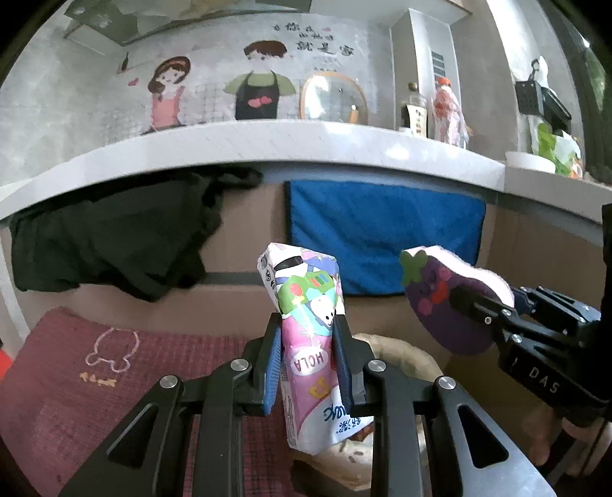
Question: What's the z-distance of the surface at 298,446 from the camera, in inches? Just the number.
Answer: 3

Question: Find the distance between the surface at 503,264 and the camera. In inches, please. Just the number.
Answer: 14

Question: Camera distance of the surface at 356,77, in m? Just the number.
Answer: 0.71

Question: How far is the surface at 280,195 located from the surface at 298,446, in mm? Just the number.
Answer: 286

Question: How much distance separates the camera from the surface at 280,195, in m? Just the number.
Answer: 0.31

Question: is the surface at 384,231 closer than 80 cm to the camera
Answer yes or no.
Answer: Yes.

